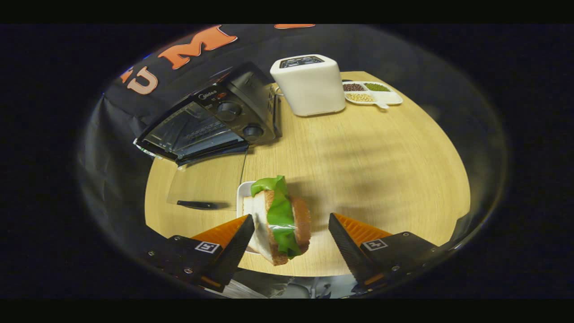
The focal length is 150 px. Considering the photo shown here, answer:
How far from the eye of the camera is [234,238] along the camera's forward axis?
0.099 m

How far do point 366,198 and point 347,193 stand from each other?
0.036 m

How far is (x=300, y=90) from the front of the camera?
269 mm

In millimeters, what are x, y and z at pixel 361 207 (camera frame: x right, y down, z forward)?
(116, 75, 216)

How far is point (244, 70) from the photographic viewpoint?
0.724 ft

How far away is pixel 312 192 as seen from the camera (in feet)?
0.826

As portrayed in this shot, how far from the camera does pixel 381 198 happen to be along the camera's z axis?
0.211m

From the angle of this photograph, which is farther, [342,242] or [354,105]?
[354,105]

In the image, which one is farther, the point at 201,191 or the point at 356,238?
the point at 201,191

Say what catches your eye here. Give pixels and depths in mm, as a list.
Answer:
- white divided dish (372, 93): 323 mm
- white pop-up toaster (309, 85): 254 mm
- dark handle (197, 205): 283 mm
- round wooden table (381, 171): 233 mm
- black toaster oven (233, 112): 199 mm
- small white plate (244, 190): 238 mm

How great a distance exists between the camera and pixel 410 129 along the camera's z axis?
0.251m

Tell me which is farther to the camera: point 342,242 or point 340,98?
point 340,98

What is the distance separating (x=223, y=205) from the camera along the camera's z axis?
287 millimetres

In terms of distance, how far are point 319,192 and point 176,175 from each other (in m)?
0.474

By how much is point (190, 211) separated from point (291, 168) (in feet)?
0.987

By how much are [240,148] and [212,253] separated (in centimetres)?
27.4

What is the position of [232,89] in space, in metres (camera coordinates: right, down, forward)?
(-0.086, -0.130, 0.172)

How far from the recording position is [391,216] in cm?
19.3
